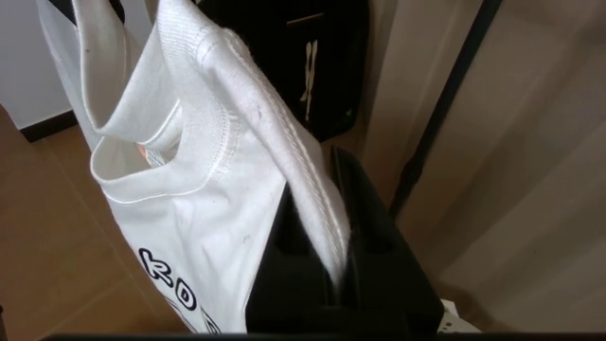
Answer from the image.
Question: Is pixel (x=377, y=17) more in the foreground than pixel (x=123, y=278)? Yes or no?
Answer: Yes

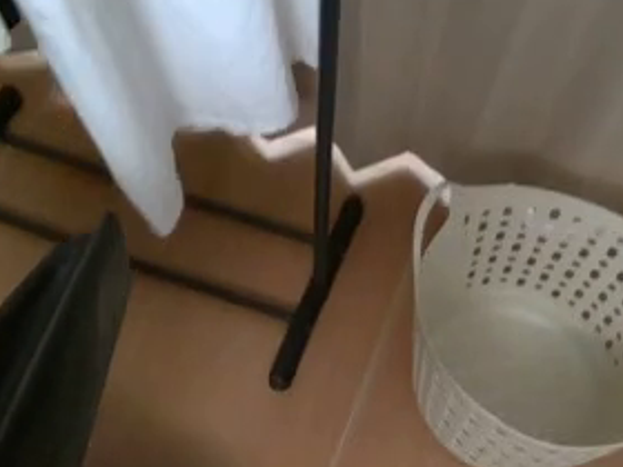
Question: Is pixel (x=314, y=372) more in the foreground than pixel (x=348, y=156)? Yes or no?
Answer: Yes

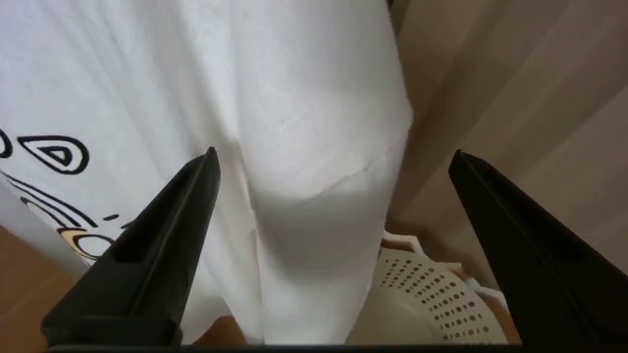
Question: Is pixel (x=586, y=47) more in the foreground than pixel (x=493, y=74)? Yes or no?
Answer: Yes

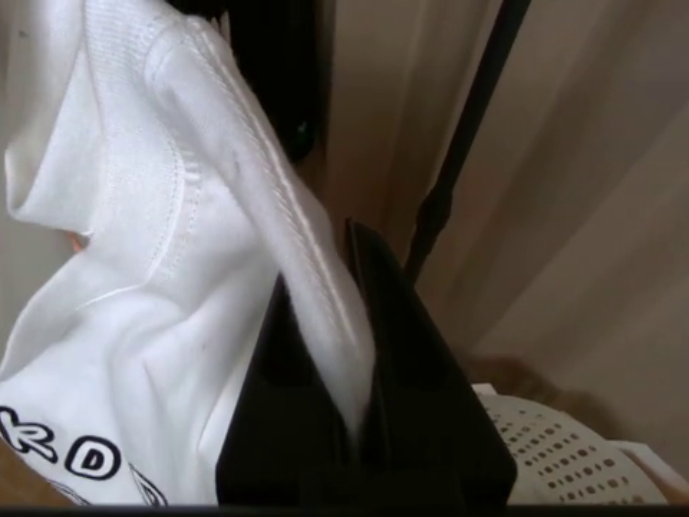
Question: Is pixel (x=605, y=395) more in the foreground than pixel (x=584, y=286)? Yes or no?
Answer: No

